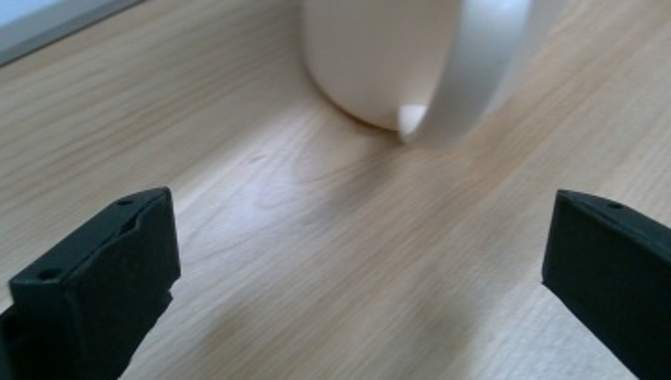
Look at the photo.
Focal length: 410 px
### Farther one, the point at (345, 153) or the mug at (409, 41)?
Probably the point at (345, 153).

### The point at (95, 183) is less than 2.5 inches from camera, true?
No.

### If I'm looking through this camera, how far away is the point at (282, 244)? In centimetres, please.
That's 12.6 centimetres.

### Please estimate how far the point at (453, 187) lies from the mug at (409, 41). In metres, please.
I'd say 0.055 metres.

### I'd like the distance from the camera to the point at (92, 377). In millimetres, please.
I'd estimate 59 millimetres.

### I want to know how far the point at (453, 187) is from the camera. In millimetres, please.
About 141 millimetres from the camera.

